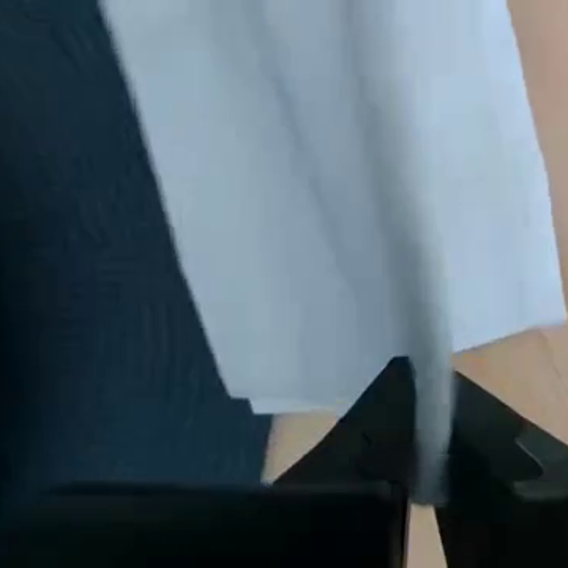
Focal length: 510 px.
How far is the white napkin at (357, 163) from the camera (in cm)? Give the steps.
True span ≈ 13.1 cm
Opposite edges: (169, 221), (528, 111)
Span in the image = sqrt((528 - 169)^2 + (221 - 111)^2) = 375 px
Depth = focal length * true span / span in the image = 510 * 13.1 / 375 = 17.8 cm
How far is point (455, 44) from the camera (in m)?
0.174
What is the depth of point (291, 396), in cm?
17.6
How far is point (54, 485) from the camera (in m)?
0.164
